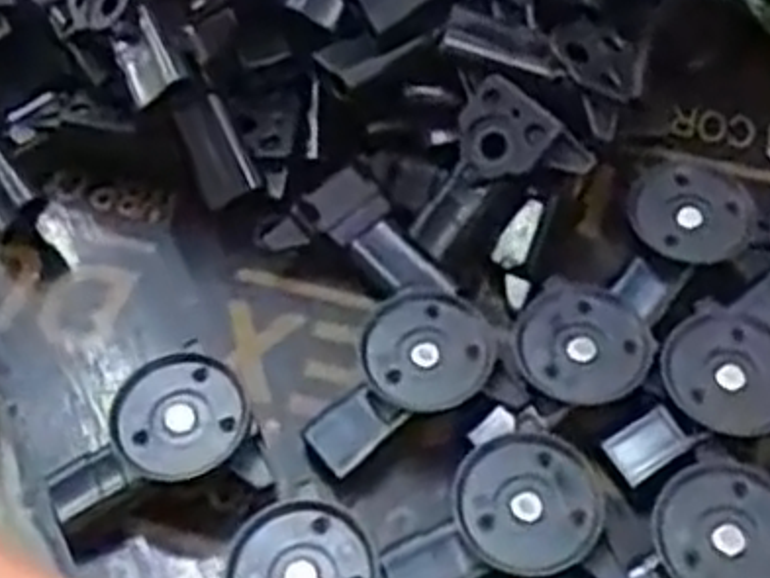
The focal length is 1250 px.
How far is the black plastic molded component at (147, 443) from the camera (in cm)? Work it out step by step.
Endpoints: (48, 485), (248, 409)
Actual size ≈ 6.8 cm
Size in pixels = √((248 − 48)² + (485 − 409)²) = 214 px
Depth = focal length × actual size ÷ size in pixels = 1250 × 6.8 ÷ 214 = 39.7 cm
